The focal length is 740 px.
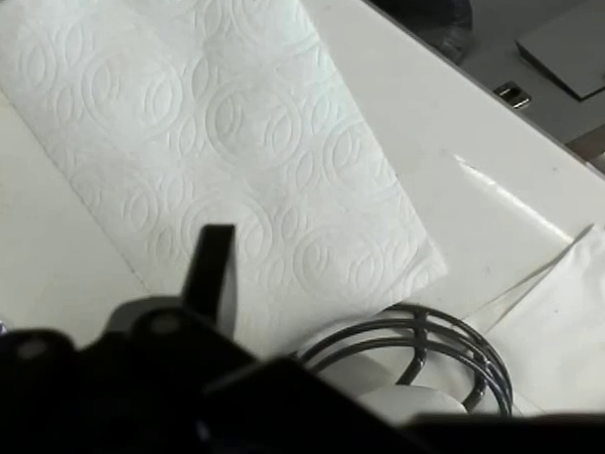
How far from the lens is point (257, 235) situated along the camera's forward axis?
47.3 cm

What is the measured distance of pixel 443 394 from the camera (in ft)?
1.559

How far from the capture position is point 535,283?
1.597 ft

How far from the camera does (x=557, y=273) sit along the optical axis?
0.483 m

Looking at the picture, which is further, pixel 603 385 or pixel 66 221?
pixel 603 385

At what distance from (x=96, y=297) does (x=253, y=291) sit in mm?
104

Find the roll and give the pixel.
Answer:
(415, 404)

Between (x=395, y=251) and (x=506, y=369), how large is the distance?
0.391 feet

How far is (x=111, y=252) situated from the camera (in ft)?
1.562

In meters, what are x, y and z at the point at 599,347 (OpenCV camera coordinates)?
(0.200, 0.081, 0.505)

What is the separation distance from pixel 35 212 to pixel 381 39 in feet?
0.783

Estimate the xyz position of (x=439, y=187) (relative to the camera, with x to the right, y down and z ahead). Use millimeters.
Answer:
(85, -25, 461)

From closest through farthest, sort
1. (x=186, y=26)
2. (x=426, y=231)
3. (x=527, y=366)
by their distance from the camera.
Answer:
(x=186, y=26), (x=426, y=231), (x=527, y=366)

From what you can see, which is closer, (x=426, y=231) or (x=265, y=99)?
(x=265, y=99)

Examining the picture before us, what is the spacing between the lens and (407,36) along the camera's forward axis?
42.1 centimetres

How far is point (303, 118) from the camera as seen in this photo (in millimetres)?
440

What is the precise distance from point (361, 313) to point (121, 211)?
0.171 metres

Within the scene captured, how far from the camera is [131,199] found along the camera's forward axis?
0.461m
